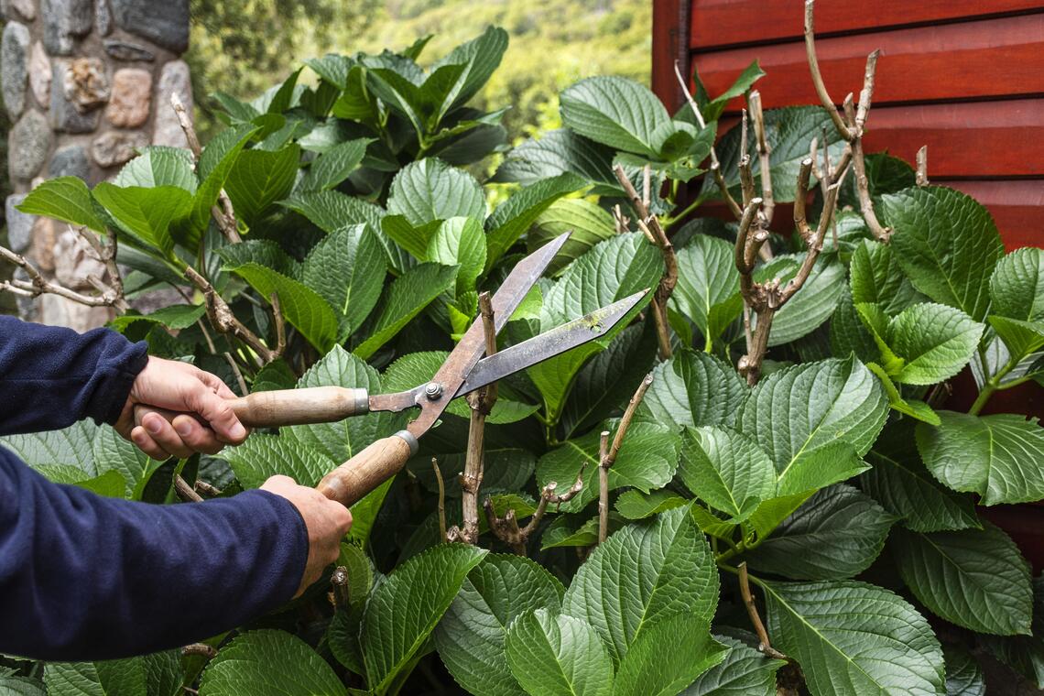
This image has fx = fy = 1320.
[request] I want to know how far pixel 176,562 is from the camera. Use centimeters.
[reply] 82.1 cm
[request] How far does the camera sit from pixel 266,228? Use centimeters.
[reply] 155.1 cm
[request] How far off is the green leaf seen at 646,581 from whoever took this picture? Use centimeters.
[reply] 103.5 cm
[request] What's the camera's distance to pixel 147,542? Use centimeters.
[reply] 81.4 cm
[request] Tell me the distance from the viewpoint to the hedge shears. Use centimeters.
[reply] 109.9 cm
